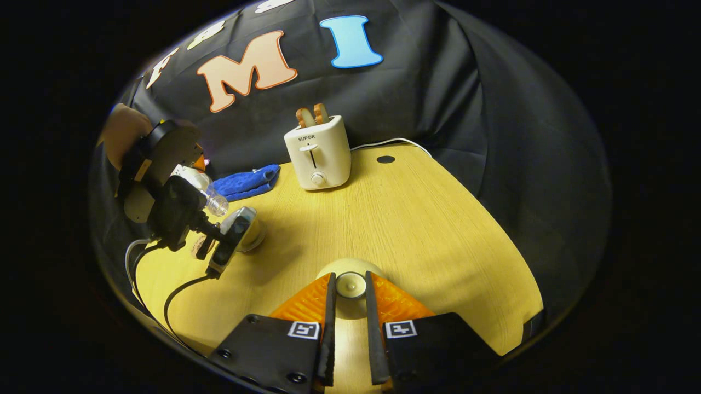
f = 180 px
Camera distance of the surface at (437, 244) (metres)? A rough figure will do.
0.24 m.
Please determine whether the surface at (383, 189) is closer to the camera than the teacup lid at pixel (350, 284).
No.
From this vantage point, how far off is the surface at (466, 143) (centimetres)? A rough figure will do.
52 cm.
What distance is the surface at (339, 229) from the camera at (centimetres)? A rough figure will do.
31 cm.
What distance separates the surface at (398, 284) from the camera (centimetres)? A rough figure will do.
20 cm.
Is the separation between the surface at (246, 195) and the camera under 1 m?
Yes.
